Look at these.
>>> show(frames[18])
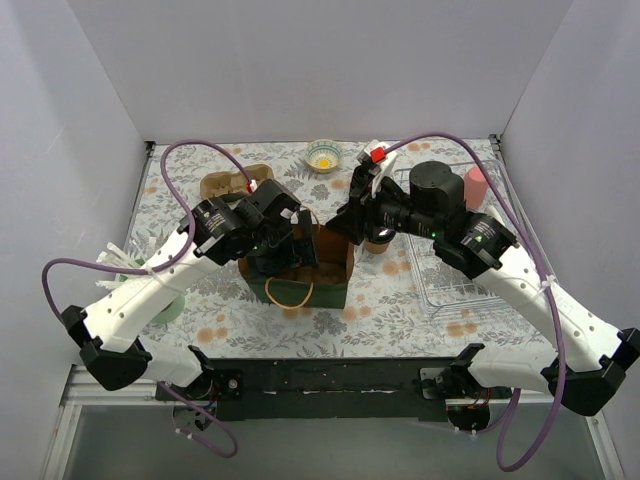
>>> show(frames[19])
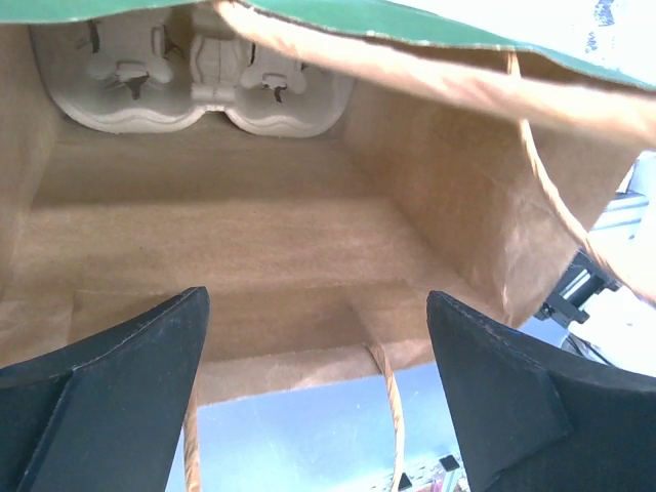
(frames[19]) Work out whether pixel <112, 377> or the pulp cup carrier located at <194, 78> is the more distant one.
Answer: the pulp cup carrier located at <194, 78>
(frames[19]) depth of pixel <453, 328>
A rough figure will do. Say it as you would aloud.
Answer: one hundred nineteen millimetres
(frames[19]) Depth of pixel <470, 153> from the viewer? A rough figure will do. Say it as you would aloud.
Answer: two hundred four millimetres
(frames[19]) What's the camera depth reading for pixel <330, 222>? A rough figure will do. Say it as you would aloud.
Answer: two hundred forty millimetres
